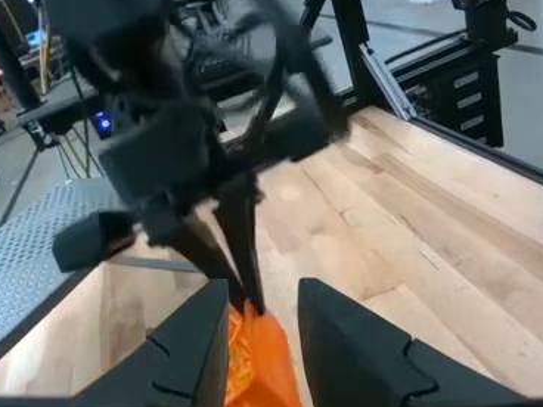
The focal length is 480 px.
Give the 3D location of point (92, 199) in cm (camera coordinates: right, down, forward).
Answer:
(-20.0, -0.4, 51.5)

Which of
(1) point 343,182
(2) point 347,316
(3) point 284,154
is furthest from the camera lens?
(1) point 343,182

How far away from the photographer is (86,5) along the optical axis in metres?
0.21

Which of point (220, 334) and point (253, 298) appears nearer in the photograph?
point (220, 334)

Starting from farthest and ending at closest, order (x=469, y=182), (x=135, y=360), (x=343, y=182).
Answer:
1. (x=343, y=182)
2. (x=469, y=182)
3. (x=135, y=360)

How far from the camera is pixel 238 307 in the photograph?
294mm

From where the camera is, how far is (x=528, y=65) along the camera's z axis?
2775 mm

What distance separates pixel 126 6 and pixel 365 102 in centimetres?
67.1

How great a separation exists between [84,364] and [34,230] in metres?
0.16

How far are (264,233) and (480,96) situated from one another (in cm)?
51.6

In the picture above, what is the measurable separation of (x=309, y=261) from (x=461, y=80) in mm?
516

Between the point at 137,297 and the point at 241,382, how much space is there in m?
0.37

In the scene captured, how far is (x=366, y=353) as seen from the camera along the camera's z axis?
0.07 meters

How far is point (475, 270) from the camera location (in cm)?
45.2

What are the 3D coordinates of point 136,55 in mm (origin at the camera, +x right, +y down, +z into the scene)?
(-72, -79, 249)

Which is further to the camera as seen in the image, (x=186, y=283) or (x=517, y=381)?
(x=186, y=283)

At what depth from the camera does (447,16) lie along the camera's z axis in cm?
362.9

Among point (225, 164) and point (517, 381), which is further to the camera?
point (517, 381)

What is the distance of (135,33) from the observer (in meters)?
0.23

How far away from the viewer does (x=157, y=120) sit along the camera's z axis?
22.4 cm

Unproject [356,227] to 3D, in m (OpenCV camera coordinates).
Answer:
(0.096, 0.028, 0.563)

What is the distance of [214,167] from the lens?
10.78 inches

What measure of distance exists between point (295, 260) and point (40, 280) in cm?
27.2
